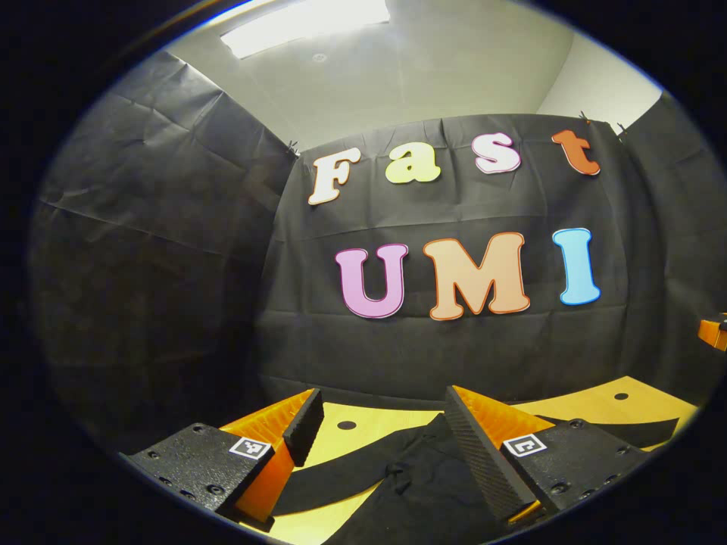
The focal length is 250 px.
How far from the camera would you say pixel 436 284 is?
2.581ft

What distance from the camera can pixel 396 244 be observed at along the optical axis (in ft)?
2.87

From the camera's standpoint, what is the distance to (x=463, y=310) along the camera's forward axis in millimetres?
734

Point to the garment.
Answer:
(422,484)

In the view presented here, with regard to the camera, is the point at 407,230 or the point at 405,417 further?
the point at 407,230

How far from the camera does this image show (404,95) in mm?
1078

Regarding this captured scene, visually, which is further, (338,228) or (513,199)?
(338,228)

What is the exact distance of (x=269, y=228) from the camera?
41.92 inches

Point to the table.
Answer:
(605, 405)

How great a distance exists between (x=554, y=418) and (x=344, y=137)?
5.407 feet

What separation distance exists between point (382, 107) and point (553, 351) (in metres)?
1.63

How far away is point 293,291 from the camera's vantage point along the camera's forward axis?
1014 mm

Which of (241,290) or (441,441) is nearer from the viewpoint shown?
(441,441)

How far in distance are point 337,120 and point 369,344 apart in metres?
1.42

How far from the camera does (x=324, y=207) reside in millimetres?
1062

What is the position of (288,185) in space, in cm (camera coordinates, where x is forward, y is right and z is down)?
(115.7, -40.3, -51.9)

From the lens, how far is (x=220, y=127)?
659 millimetres

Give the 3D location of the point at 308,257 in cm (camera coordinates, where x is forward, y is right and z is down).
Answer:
(103.3, -24.2, -7.3)

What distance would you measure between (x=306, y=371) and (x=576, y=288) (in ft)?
3.62
